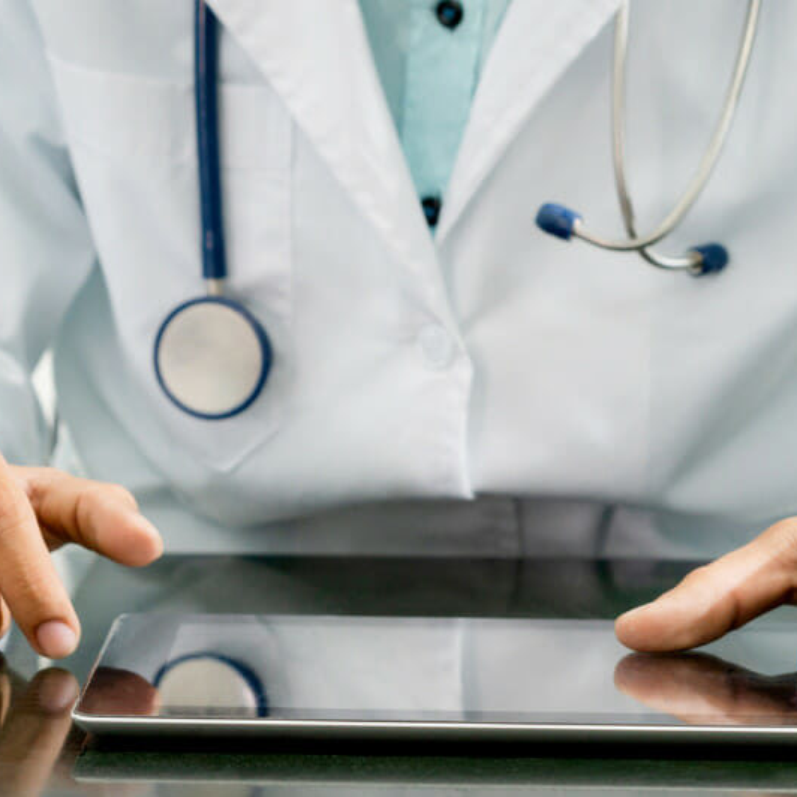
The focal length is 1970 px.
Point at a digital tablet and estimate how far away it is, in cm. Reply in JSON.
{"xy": [468, 683], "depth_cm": 53.0}
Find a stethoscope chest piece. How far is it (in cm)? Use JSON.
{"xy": [211, 357], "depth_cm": 73.7}
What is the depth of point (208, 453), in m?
0.764
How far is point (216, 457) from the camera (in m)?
0.762
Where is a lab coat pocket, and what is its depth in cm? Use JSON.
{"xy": [168, 229], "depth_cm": 75.2}
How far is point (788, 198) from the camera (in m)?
0.736
